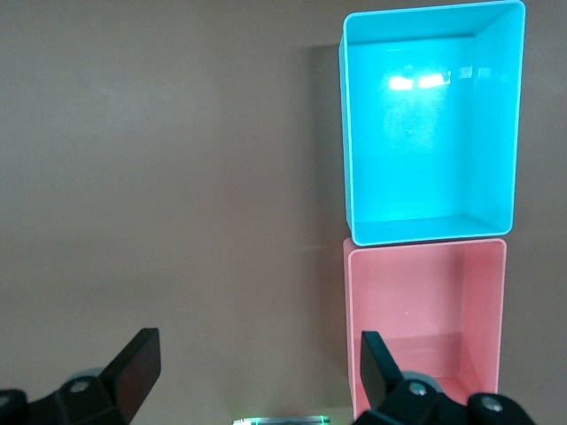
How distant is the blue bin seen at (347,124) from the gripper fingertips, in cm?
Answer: 37.8 cm
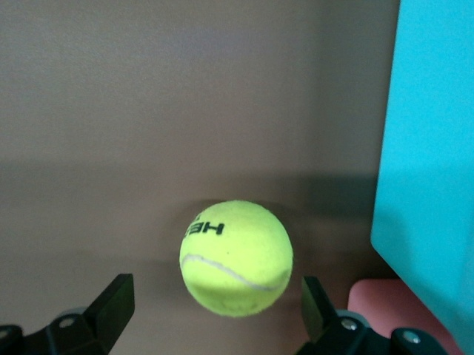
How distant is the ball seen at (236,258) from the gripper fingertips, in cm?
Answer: 3.0 cm
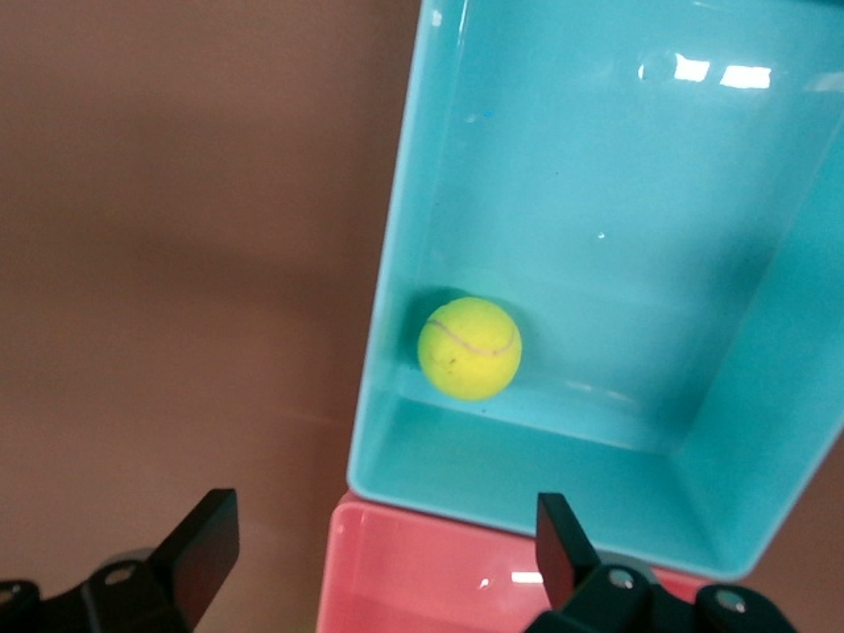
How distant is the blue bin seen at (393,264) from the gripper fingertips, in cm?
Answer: 12.6 cm
